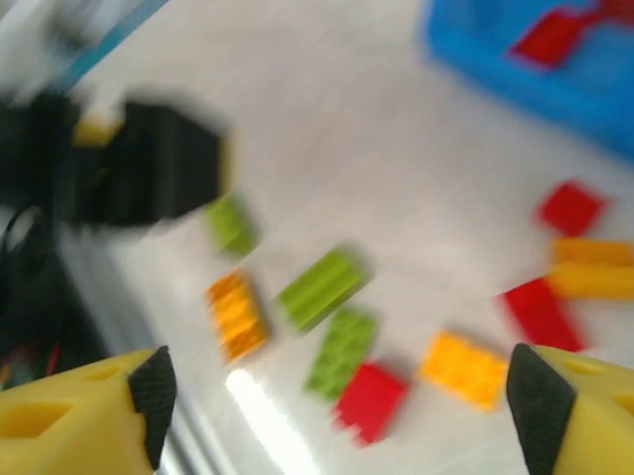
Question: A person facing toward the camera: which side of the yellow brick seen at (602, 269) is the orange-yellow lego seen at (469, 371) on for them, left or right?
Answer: Right.

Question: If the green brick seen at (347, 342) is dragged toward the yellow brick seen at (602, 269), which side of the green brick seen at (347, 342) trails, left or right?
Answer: Left.

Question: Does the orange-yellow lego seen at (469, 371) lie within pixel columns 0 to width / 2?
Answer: No.

